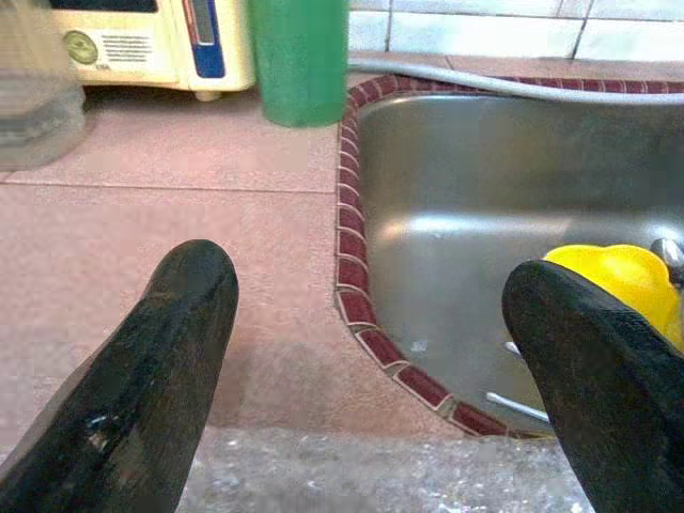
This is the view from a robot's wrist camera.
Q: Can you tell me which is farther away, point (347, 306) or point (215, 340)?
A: Point (347, 306).
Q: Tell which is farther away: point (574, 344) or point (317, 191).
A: Point (317, 191).
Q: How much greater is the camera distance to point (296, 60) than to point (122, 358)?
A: 201 mm.
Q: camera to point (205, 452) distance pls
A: 107 mm.
